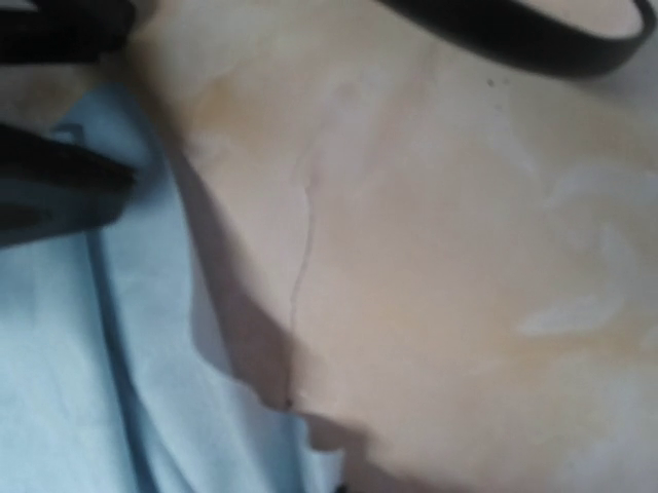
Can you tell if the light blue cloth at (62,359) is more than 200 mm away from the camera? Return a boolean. False
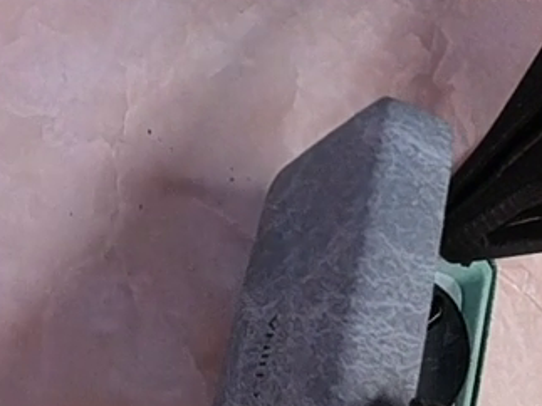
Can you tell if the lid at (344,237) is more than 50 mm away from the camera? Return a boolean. True
